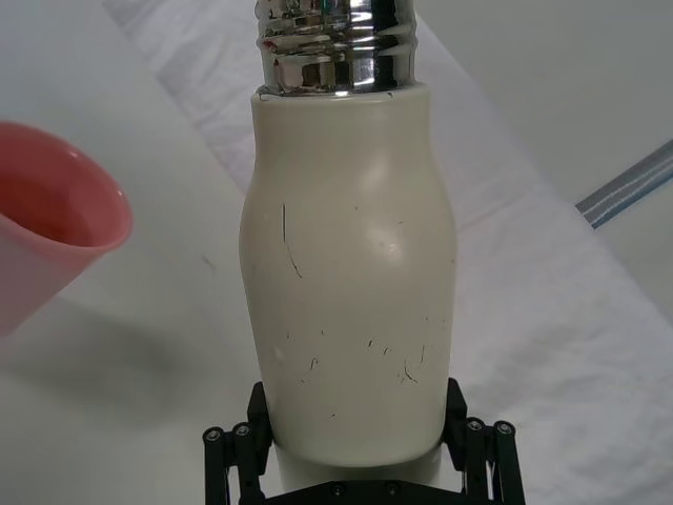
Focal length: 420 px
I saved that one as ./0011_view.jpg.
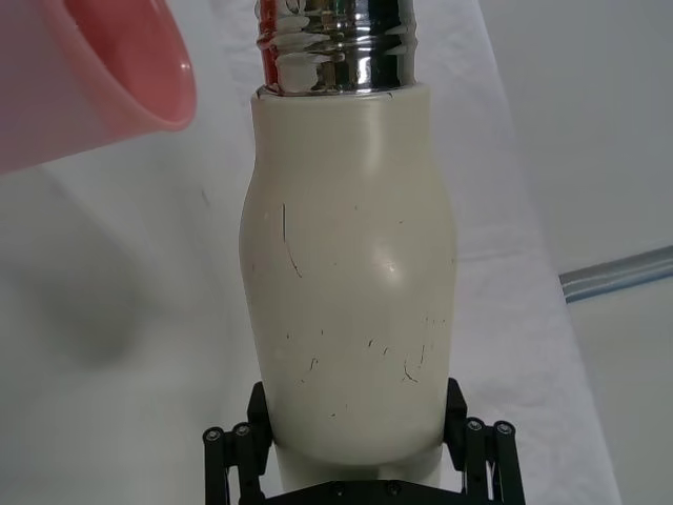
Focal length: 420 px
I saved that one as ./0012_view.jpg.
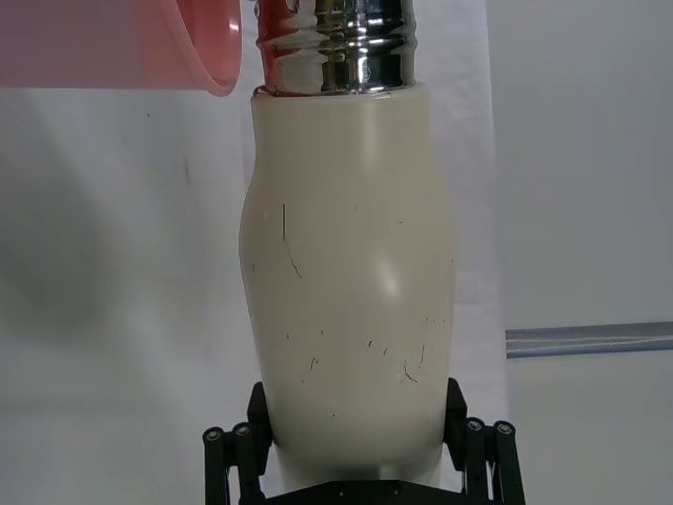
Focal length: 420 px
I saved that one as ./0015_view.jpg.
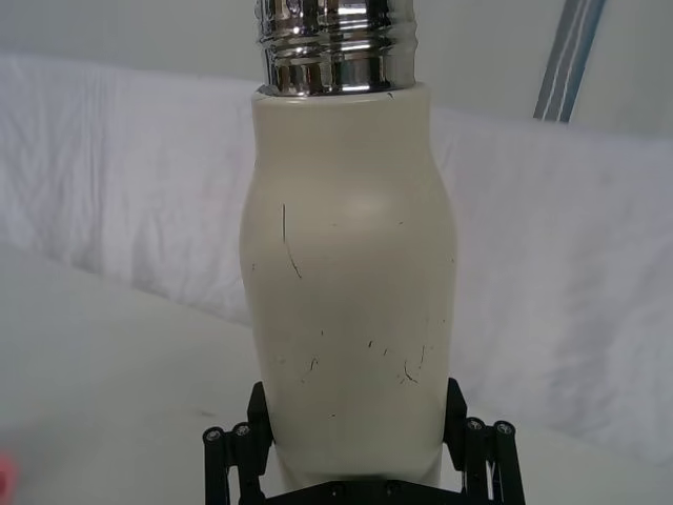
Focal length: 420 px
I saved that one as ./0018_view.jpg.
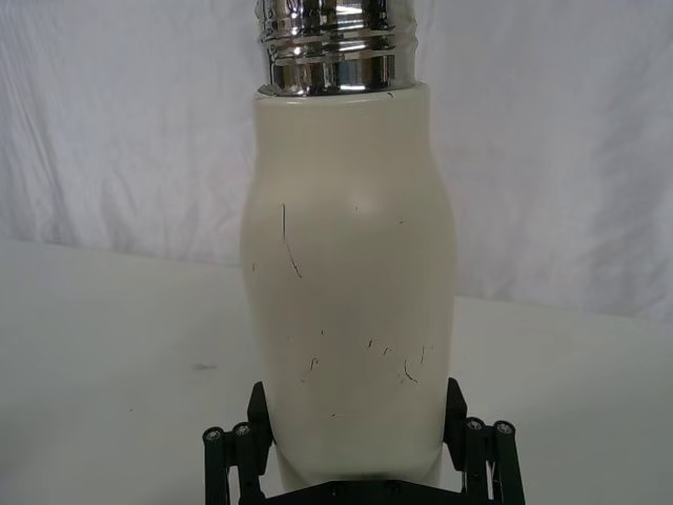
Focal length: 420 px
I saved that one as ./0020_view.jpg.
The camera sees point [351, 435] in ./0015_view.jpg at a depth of 13.1 centimeters.
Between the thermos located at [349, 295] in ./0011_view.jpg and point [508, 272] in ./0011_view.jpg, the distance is 46.0 centimeters.
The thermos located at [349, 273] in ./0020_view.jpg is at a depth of 10.6 centimeters.
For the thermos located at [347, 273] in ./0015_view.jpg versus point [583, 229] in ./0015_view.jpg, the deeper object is point [583, 229] in ./0015_view.jpg.
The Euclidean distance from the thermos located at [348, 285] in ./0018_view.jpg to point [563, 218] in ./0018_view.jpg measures 41.3 centimeters.
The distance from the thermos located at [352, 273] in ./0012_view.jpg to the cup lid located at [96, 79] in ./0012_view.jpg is 7.9 centimeters.
